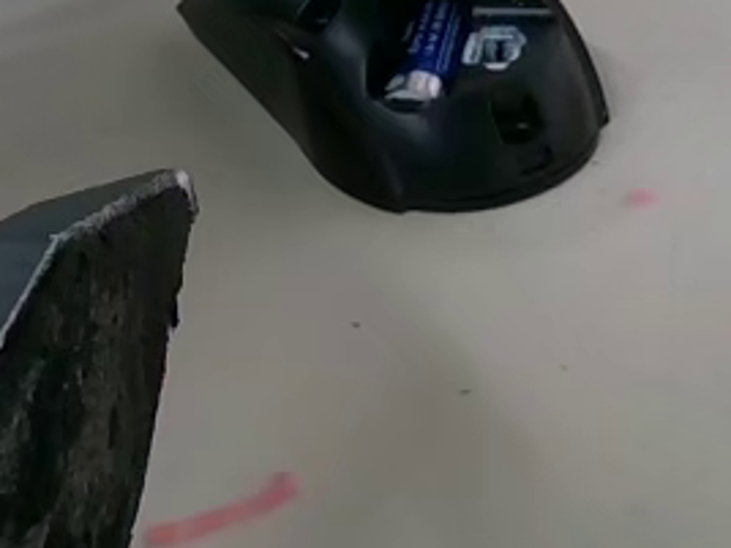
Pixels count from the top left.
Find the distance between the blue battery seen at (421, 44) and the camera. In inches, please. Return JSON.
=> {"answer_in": 7.9}
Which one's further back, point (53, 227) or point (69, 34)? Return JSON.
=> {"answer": "point (69, 34)"}
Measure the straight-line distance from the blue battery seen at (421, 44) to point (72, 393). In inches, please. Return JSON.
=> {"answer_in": 5.4}
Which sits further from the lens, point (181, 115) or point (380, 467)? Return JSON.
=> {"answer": "point (181, 115)"}
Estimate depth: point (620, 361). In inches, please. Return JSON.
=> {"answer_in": 6.1}
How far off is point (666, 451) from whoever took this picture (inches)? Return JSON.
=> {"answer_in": 5.5}
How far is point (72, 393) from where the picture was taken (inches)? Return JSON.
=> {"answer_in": 3.0}
